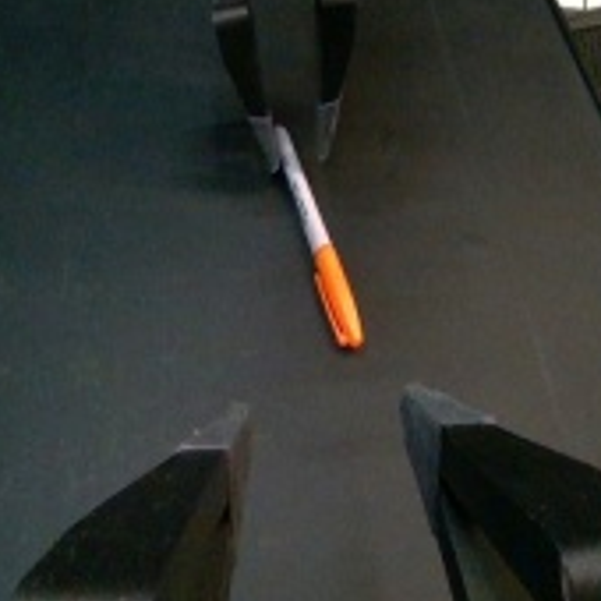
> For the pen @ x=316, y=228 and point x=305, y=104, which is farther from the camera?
Point x=305, y=104.
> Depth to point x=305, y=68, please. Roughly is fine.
Point x=305, y=68 sits about 0.45 m away.
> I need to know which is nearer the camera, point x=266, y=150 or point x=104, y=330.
Going with point x=104, y=330.
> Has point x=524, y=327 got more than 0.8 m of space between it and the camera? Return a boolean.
false
